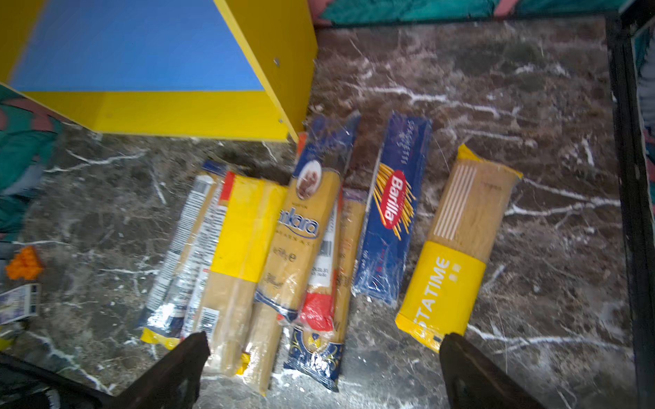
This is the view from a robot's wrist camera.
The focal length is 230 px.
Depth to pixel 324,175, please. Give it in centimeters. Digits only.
32.3
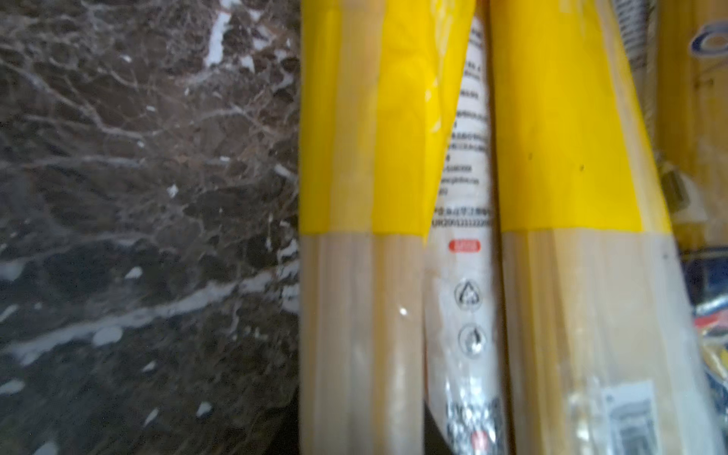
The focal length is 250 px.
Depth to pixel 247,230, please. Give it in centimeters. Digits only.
10.8
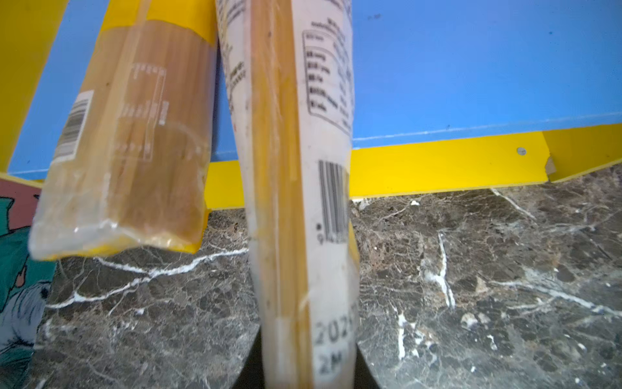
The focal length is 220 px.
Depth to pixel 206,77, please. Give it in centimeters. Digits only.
14.3
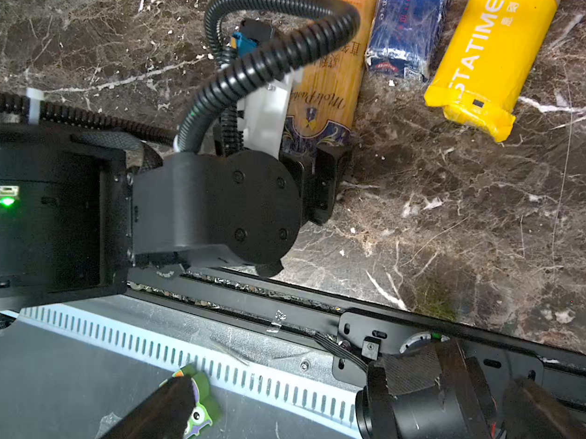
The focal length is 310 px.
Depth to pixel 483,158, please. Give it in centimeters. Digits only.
29.2
